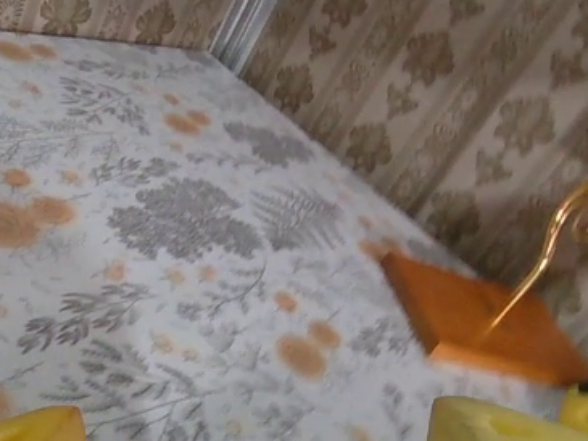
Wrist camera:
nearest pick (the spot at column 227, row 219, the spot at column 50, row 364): the spot at column 50, row 364
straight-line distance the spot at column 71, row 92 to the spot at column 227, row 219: 7.9in
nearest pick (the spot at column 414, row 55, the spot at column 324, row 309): the spot at column 324, row 309
